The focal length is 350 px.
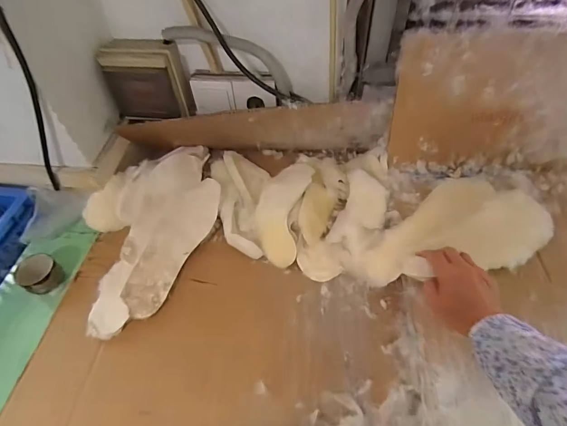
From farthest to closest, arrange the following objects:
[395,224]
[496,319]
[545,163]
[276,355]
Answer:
[545,163] → [395,224] → [276,355] → [496,319]

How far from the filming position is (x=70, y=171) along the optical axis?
2.253 feet

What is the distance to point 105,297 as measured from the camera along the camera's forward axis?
0.574m

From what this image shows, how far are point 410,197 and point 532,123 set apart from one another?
9.69 inches

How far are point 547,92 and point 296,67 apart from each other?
0.441m

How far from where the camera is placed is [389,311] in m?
0.544

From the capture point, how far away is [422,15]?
58.0cm

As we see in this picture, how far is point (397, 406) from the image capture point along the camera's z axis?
0.461 meters

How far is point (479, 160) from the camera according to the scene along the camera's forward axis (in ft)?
2.174

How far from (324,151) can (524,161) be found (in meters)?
0.389

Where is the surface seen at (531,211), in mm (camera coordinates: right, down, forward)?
(394, -2, 561)

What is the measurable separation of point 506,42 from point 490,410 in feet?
1.739

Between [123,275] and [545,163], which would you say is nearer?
[123,275]

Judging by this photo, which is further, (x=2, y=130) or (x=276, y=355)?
(x=2, y=130)

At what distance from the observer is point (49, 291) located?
621 mm

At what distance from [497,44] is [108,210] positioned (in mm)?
729

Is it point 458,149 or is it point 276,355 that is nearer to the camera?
point 276,355

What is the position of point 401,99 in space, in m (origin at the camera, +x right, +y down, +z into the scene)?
(0.207, -0.200, 0.621)

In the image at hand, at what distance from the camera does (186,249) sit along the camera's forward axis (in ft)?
2.070

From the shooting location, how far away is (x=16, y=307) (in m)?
0.662

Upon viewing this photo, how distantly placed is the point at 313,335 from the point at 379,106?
16.84 inches

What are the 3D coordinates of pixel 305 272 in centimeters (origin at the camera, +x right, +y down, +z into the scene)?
(3.7, 10.1, 59.9)

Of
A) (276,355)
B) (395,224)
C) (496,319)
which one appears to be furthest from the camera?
(395,224)
